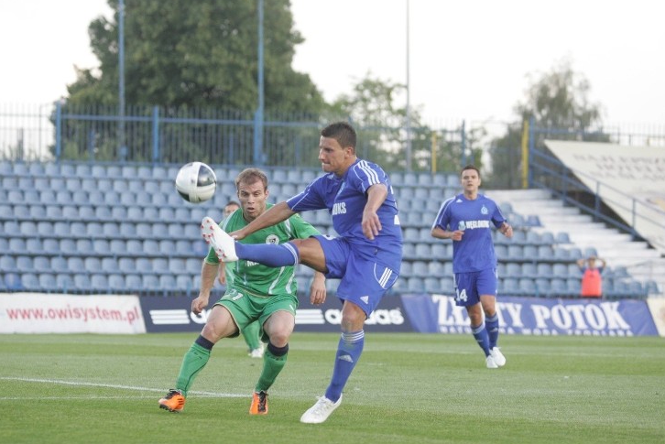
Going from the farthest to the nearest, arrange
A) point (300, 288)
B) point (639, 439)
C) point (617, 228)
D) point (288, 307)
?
point (617, 228) → point (300, 288) → point (288, 307) → point (639, 439)

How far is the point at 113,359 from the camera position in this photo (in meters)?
16.3

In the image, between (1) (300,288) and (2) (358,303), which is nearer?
(2) (358,303)

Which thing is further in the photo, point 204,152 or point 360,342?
point 204,152

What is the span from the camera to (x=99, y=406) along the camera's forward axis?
9351mm

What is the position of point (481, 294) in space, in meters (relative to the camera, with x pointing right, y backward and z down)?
(2.01, -16.17, 0.98)

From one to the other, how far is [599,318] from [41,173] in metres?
15.2

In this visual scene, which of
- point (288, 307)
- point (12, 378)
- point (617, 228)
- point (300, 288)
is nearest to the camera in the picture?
point (288, 307)

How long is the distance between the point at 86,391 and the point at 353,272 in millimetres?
3347

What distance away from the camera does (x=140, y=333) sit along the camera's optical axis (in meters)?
26.3

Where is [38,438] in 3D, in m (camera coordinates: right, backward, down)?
(-1.82, -7.35, 1.34)

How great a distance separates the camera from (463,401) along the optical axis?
34.6 feet

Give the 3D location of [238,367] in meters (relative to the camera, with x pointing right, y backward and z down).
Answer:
(-1.19, -15.04, 1.84)

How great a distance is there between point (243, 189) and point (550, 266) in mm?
25170

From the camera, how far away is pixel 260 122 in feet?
116

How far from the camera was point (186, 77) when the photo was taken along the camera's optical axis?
51.9m

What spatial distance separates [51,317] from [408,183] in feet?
43.8

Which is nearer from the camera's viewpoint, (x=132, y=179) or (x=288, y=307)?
(x=288, y=307)

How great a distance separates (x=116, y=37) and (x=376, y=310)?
3086 cm

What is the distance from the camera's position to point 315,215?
32.9 m

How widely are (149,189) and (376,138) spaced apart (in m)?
13.4

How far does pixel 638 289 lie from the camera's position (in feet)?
107

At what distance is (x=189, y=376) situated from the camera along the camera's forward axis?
8.92m
